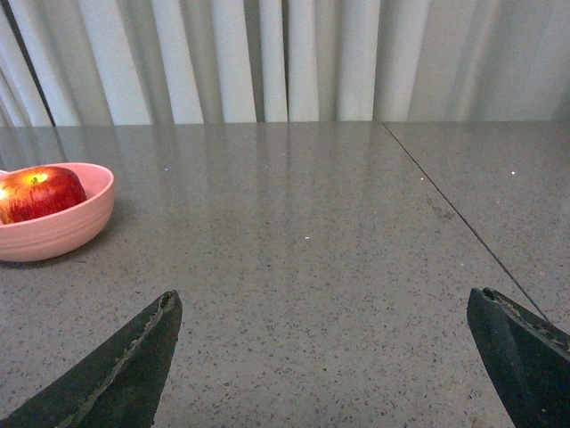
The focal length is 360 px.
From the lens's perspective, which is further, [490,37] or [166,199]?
[490,37]

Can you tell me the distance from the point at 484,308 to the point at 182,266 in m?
0.260

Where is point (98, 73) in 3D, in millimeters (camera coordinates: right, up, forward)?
(-371, 287, 696)

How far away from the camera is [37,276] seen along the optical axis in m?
0.297

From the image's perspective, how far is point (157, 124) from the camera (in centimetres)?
73.1

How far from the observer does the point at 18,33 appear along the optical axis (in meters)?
0.647

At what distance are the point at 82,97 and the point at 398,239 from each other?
2.300 ft

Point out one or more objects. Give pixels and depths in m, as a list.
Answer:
- apple [40, 193]: 0.305 m

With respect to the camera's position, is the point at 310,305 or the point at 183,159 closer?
the point at 310,305

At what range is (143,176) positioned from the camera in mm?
493

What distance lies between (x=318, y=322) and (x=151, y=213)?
9.32 inches

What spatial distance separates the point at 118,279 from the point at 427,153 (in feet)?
1.546

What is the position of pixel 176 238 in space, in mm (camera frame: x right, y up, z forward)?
(-107, -20, 349)

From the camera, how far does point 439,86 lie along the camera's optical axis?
716 millimetres

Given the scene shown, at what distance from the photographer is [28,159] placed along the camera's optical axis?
564mm

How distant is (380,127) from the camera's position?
0.682 meters

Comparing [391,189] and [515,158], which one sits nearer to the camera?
[391,189]

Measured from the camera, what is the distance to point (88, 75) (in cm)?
70.1
